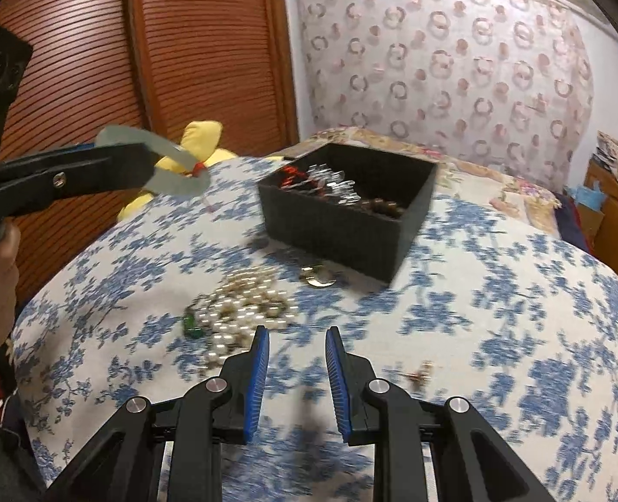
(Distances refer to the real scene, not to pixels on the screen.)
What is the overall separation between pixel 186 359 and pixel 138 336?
2.13 inches

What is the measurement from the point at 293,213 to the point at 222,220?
11.4cm

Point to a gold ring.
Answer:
(318, 278)

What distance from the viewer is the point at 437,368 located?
13.9cm

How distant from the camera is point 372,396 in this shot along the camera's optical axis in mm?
71

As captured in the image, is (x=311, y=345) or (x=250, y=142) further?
(x=250, y=142)

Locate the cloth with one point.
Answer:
(378, 331)

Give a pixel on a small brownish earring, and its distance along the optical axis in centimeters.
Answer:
(420, 373), 13.9 centimeters

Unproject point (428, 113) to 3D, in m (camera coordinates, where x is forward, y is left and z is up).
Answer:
(1.673, -0.904, 1.049)

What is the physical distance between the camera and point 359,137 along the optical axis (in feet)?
4.318

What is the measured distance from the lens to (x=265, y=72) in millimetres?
1072

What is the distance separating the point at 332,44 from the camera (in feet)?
5.503

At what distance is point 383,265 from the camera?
188 millimetres

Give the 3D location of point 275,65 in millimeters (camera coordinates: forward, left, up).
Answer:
(1093, 156, 934)

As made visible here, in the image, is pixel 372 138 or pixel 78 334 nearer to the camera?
pixel 78 334

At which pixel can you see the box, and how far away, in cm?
(351, 220), 18.2 cm

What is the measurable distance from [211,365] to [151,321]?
0.242ft

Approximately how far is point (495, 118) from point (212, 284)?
6.917ft

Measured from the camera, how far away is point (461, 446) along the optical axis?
0.046 metres

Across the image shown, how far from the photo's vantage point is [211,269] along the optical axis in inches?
8.93

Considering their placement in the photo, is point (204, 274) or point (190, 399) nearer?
point (190, 399)
